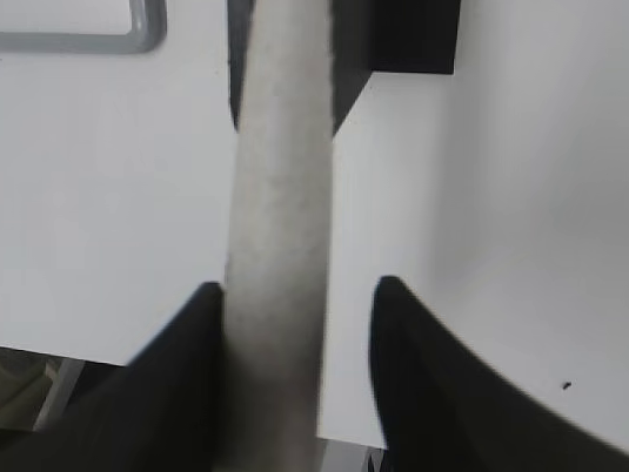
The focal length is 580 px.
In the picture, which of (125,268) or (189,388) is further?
(125,268)

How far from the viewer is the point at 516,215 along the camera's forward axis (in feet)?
0.775

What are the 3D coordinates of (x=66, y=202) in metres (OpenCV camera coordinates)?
(-0.118, -0.016, 0.273)

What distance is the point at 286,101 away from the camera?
98mm

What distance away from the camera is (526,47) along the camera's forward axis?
209mm

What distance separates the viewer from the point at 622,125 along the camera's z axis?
0.704 feet

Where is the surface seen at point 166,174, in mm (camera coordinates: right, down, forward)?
(-67, -28, 257)

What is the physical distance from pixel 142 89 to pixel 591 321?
214 millimetres

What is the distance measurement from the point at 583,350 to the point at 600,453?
0.211m

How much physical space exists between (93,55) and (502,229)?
18.6 cm

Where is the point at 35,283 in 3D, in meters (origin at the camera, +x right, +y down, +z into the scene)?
(-0.143, 0.024, 0.297)

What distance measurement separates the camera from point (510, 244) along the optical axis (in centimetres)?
24.2

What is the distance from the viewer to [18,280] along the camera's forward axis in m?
0.298

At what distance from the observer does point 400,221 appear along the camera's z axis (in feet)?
0.809

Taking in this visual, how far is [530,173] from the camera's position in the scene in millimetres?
228

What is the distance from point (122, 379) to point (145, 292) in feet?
0.696

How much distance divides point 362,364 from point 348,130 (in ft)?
0.378

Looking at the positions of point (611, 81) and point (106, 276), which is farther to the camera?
point (106, 276)

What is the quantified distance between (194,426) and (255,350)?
0.018m

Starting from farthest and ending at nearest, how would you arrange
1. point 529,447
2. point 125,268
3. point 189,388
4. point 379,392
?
point 125,268, point 379,392, point 189,388, point 529,447

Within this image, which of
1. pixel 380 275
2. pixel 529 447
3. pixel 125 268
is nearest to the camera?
pixel 529 447

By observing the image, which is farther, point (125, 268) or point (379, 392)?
point (125, 268)

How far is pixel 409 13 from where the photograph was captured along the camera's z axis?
0.208 metres
